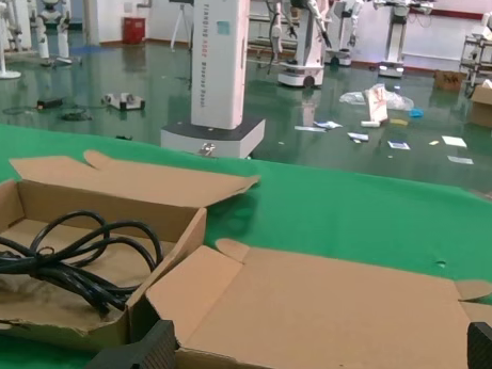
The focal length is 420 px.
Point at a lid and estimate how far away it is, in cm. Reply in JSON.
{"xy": [100, 172], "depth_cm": 66.4}
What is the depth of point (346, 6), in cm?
682.7
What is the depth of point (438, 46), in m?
6.724
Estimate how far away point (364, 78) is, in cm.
673.0
